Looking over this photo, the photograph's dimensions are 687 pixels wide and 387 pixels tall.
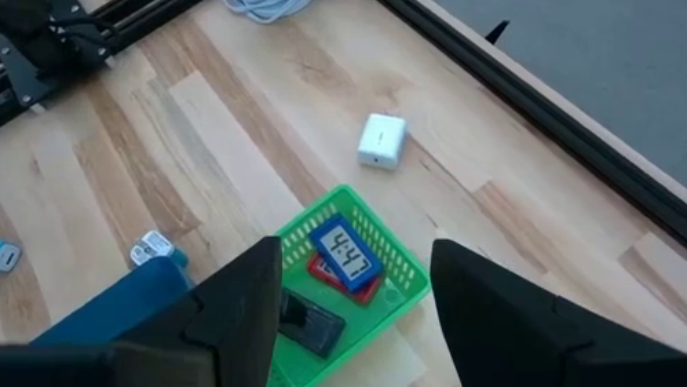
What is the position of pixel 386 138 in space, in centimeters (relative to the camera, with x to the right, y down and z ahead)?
(4.0, -5.3, 42.9)

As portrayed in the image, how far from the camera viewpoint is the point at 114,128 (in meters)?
0.512

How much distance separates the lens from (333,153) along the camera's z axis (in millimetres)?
462

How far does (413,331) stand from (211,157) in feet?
0.890

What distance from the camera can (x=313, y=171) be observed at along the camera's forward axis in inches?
17.93

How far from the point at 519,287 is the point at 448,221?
1.122 ft

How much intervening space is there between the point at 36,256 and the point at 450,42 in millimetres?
498

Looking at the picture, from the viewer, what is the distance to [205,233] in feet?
1.443

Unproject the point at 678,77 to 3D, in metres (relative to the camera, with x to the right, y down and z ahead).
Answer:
(1.069, -0.372, 1.479)

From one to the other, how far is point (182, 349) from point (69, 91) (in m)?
0.611

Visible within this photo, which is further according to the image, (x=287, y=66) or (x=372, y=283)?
(x=287, y=66)

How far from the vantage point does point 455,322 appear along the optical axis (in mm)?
94

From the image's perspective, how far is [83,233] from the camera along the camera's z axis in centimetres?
45.6

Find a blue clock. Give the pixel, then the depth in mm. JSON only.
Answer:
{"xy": [346, 258], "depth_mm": 380}

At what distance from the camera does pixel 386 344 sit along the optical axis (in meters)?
0.378

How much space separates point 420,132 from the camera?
1.512 feet

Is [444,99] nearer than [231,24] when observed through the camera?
Yes

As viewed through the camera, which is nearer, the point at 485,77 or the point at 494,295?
the point at 494,295
